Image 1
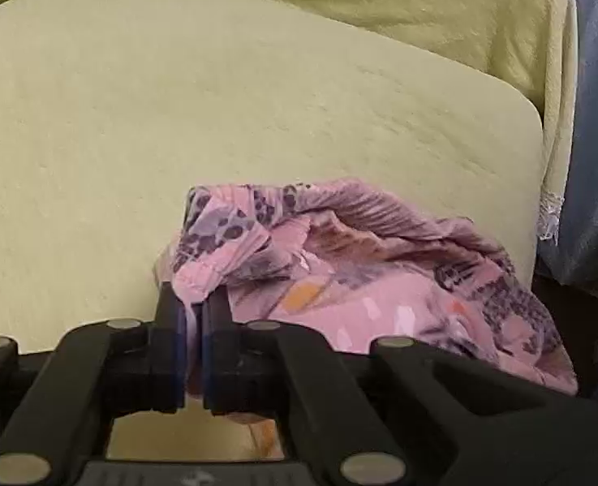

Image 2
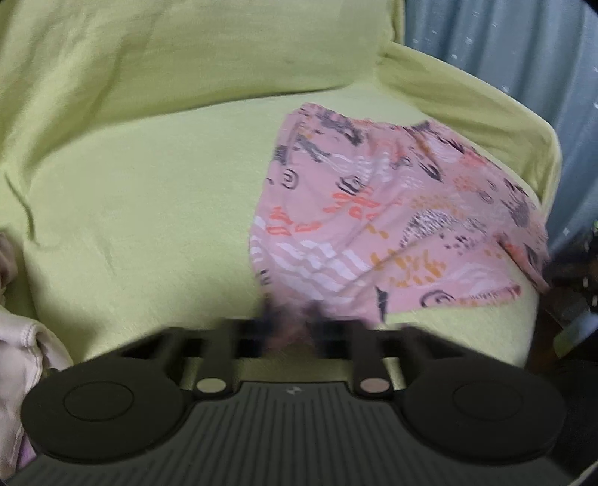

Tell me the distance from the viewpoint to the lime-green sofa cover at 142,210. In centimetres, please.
20.8
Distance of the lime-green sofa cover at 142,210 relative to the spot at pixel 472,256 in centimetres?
29.5
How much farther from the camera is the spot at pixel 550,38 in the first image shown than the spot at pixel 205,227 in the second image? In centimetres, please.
40.4
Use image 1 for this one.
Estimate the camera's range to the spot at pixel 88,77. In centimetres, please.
44.4
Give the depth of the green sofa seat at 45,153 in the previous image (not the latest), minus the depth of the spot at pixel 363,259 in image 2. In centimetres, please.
15.5
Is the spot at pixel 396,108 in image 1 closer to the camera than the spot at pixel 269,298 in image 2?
No
